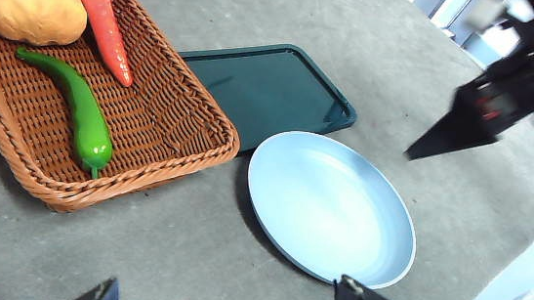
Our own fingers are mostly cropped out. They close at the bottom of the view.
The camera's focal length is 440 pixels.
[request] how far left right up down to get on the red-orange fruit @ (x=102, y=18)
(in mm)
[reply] Roughly 128 millimetres to the left and 88 millimetres up.
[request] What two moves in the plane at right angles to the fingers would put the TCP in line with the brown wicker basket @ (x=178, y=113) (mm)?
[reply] 50 millimetres to the left and 0 millimetres up, then it's aligned.
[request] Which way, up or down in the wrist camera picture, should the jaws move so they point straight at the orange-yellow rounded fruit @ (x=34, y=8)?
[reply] Up, in the image.
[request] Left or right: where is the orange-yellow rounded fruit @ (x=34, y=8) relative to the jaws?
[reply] Left, judging by the image.
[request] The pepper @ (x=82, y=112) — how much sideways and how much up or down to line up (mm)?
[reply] It needs 126 millimetres to the left and 10 millimetres up.
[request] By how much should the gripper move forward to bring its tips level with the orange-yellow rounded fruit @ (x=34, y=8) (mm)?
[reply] About 330 millimetres along the axis.
